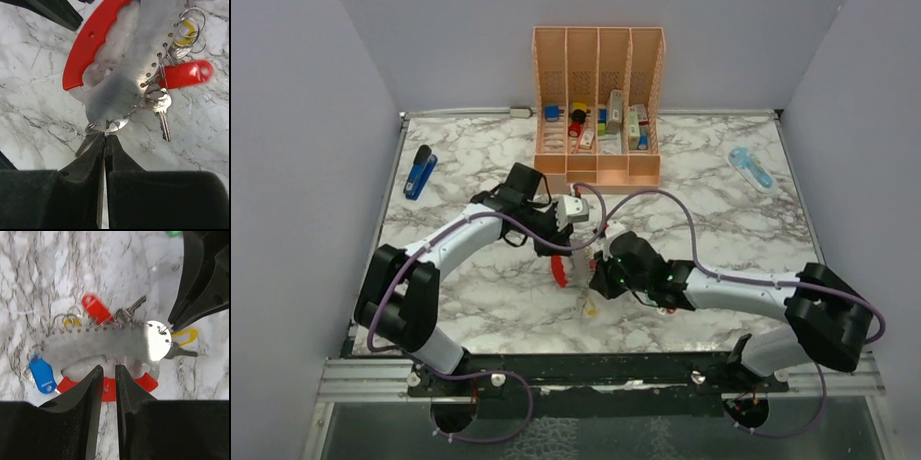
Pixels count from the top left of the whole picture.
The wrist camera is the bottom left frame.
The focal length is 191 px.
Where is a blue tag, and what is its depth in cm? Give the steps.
Position in the image: (41, 375)
Edges: (33, 354), (51, 392)
Size in pixels = √((51 - 33)² + (392 - 354)²) = 42 px
True size ≈ 4.9 cm
Distance = focal length · true size / size in pixels = 191 · 4.9 / 42 = 22.3 cm
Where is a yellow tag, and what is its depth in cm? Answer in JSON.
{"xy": [186, 336], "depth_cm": 25.4}
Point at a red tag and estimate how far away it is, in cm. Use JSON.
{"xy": [96, 308], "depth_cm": 23.4}
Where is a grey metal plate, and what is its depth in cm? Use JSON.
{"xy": [111, 341], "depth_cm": 21.9}
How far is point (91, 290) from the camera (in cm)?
23.6
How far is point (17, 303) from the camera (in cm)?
22.3
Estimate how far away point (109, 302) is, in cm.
23.9
